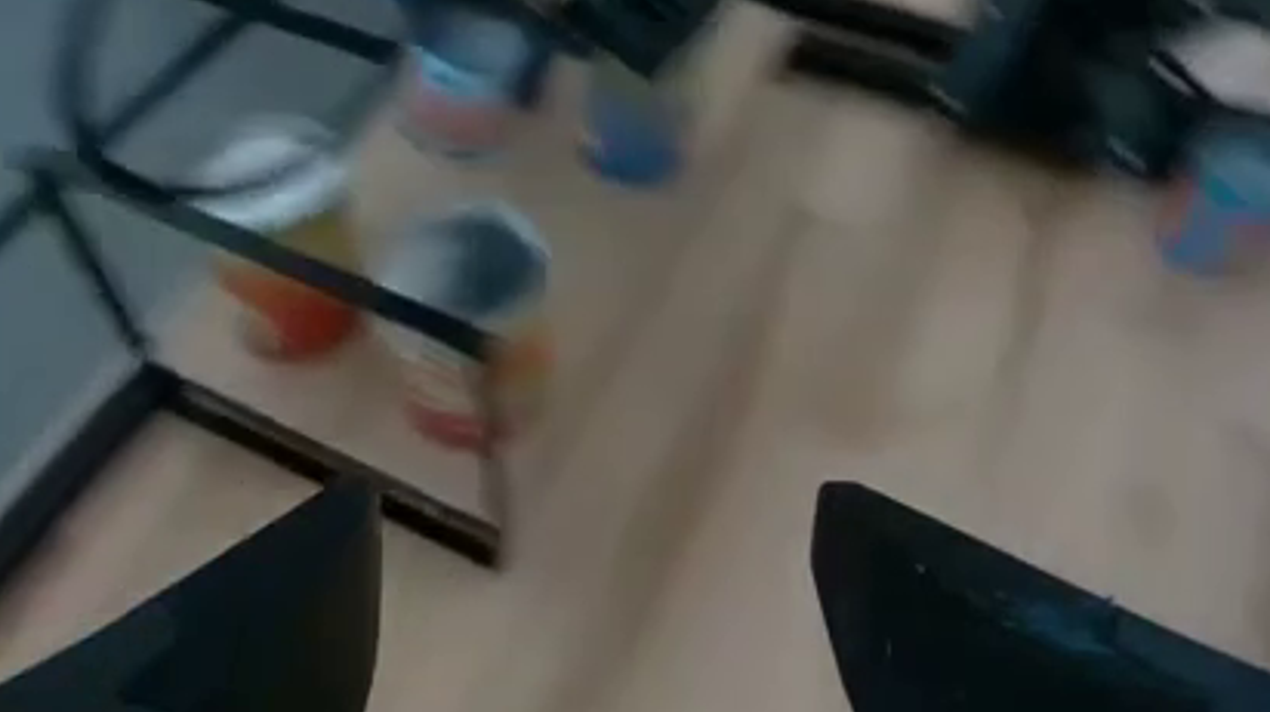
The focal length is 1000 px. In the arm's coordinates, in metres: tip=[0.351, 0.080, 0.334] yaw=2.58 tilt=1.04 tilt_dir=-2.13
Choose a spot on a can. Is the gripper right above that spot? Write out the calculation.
Can: pixel (470, 260)
Going straight down, the gripper lands: below the picture
Gap right in the picture ≈ -0.034 m
Gap up in the picture ≈ 0.228 m
Picture right, in the arm's axes = (cos(yaw), sin(yaw)) = (cos(2.58), sin(2.58)) = (-0.846, 0.533)
Picture up, in the arm's axes = (-sin(yaw), cos(yaw)) = (-0.533, -0.846)
Move = gap right * picture right + gap up * picture up = -0.034 * (-0.846, 0.533) + 0.228 * (-0.533, -0.846) = (-0.093, -0.211) m
Goal = tip + move = (0.351, 0.080) + (-0.093, -0.211) = (0.258, -0.131) m
Length of the move = sqrt((-0.093)^2 + (-0.211)^2) = 0.231 m
Lined up (within 0.02 m)? 0.231 >= 0.02, so no
